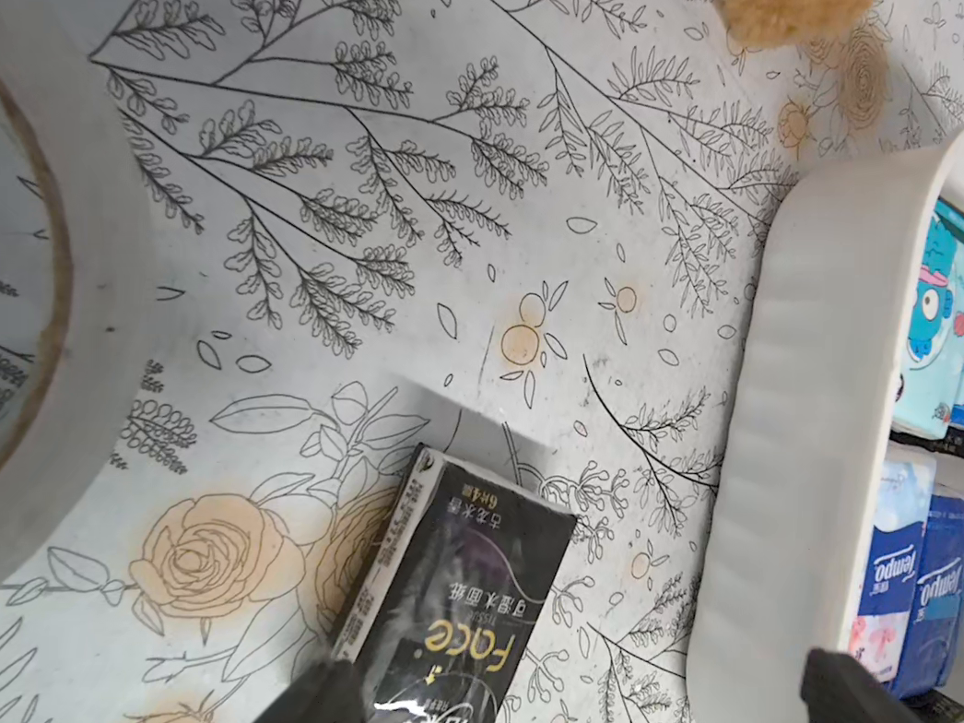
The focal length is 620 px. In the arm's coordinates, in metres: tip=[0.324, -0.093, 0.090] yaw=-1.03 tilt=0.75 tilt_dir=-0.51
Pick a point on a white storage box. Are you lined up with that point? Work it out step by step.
White storage box: at (851, 224)
Going straight down, the gripper lands at: (397, 536)
Error right in the image ≈ 0.151 m
Error up in the image ≈ 0.069 m
Image right, in the arm's axes = (cos(yaw), sin(yaw)) = (cos(-1.03), sin(-1.03)) = (0.515, -0.857)
Image up, in the arm's axes = (-sin(yaw), cos(yaw)) = (0.857, 0.515)
Move = error right × image right + error up × image up = 0.151 × (0.515, -0.857) + 0.069 × (0.857, 0.515) = (0.137, -0.094) m
Goal = tip + move = (0.324, -0.093) + (0.137, -0.094) = (0.461, -0.187) m
Distance to move = √(0.137² + (-0.094)²) = 0.166 m
Lined up (within 0.02 m)? 0.166 ≥ 0.02, so no
